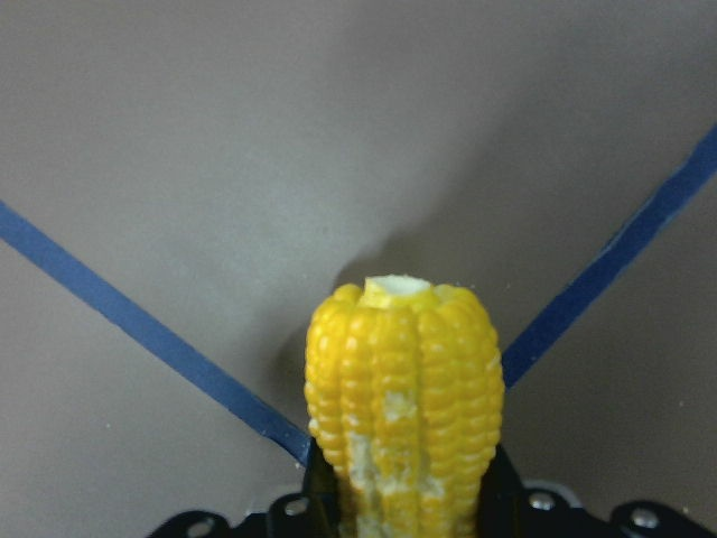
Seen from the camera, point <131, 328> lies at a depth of 0.167 m.
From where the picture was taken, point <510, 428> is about 0.171 m away.
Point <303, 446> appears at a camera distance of 0.174 m.
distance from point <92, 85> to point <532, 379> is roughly 0.162 m
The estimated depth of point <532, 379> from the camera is 0.168 m.
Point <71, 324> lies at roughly 0.166 m from the camera.
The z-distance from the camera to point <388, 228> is 0.159 m.
